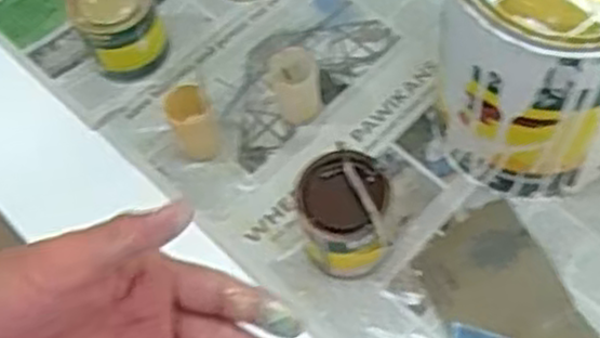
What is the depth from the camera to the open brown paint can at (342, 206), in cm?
62.1
